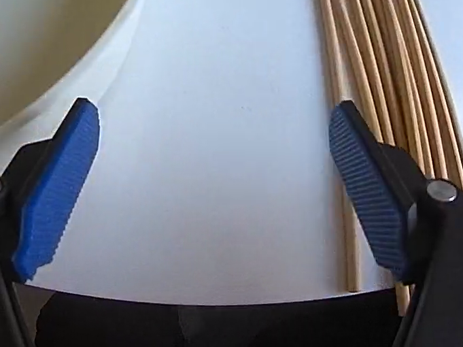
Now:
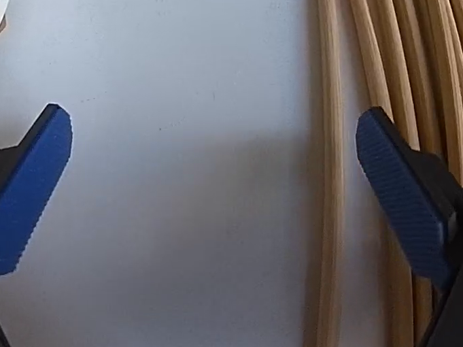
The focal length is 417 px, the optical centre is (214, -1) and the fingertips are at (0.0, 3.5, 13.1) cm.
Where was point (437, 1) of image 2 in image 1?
[398, 46]
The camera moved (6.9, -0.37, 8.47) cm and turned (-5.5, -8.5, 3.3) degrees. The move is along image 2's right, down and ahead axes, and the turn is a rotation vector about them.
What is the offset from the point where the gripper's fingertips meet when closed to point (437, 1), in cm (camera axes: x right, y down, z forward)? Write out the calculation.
Match in image 1: (398, 46)
Lens distortion: large, but it mostly cancels out here
With the camera's turn undone = (398, 46) rotated by (5.5, 8.5, -3.3) degrees = (478, -5)
Shift in x = 478 - 437 = 41 px
Pixels from centre = 478 - 214 = 264 px
Depth = (focal length * move right - pixels from centre * move ahead) / shift = (417 * 6.9 - 264 * 8.47) / 41 = (2877.3 - 2236.08) / 41 = 641.22 / 41 = 15.6 cm
Right of the camera ~ 9.3 cm
Down from the camera ~ 0.1 cm
Offset = (right, down, depth) - fingertips = (9.3, 0.1, 15.6) - (0.0, 3.5, 13.1) = (9.3, -3.4, 2.5) cm
Between the fingers? no
